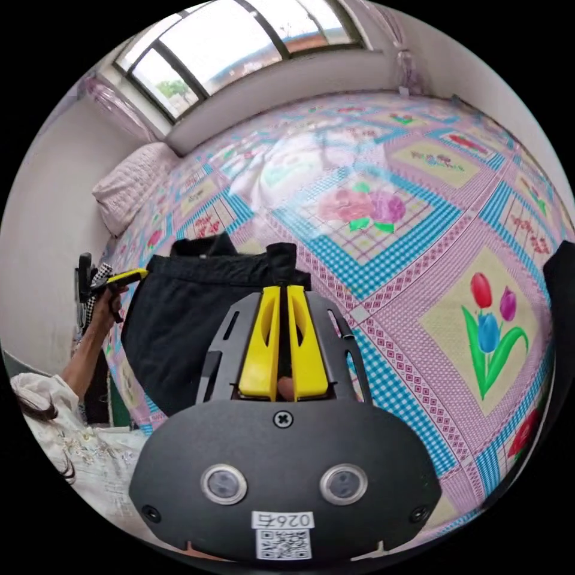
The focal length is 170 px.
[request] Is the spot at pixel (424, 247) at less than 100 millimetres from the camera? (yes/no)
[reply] No.
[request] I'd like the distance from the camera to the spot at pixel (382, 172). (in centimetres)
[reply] 30.5 centimetres.
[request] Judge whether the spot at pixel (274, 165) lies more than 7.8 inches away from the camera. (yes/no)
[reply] Yes.
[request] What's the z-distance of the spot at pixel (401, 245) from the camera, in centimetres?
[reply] 23.7 centimetres.
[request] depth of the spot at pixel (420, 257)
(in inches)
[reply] 8.5 inches.
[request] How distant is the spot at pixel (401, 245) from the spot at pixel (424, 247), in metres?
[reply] 0.044 metres.
